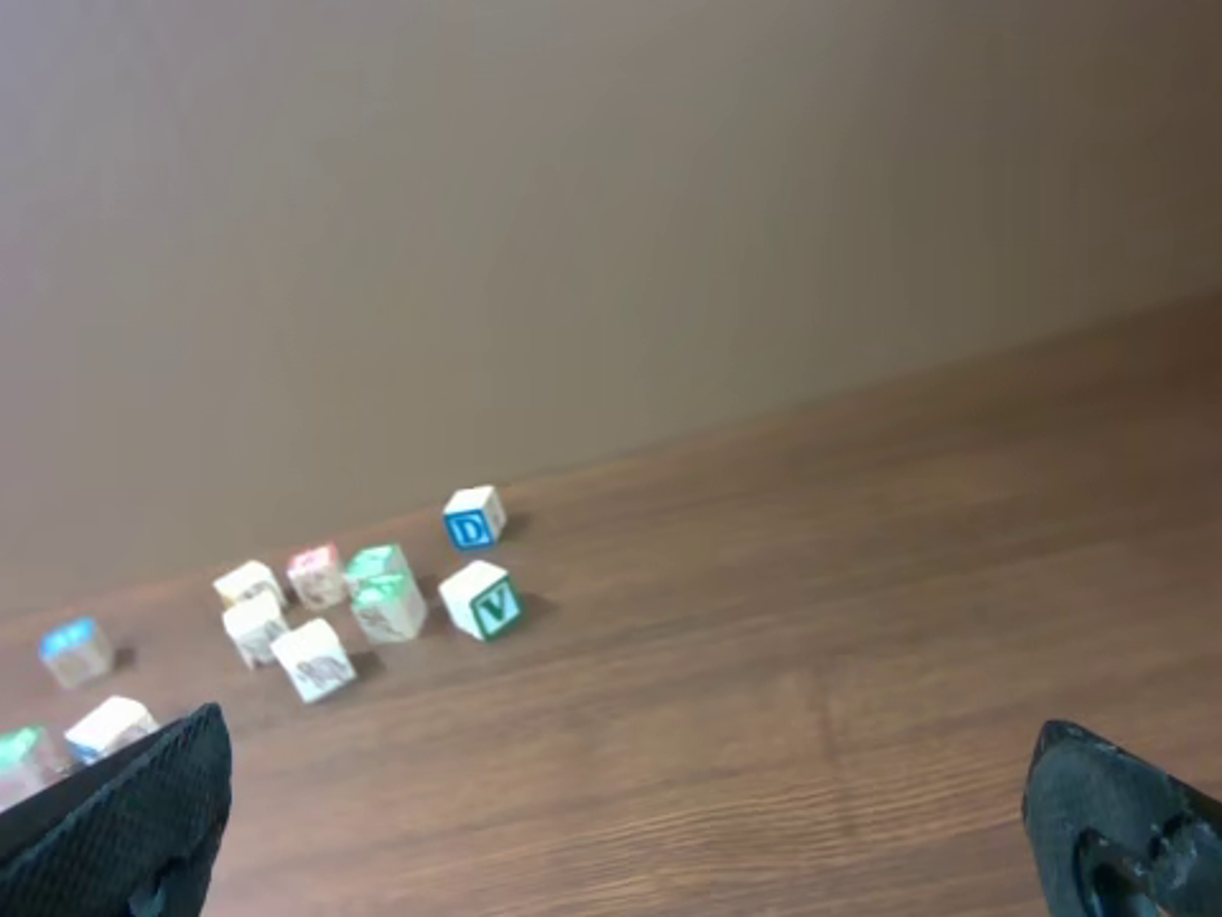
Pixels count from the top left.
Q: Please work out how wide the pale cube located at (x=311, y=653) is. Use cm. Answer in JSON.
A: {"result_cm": 3.1}
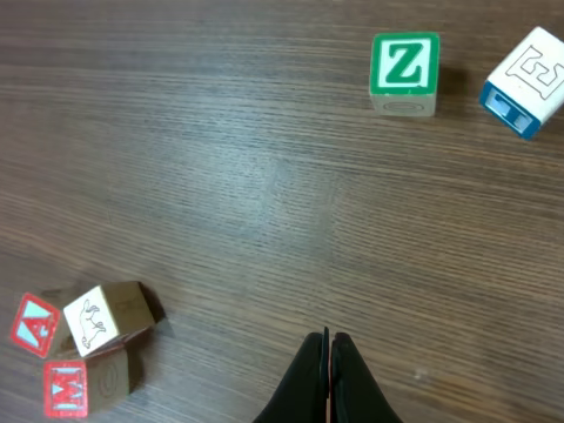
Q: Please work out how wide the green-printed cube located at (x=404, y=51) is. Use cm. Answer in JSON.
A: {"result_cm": 3.0}
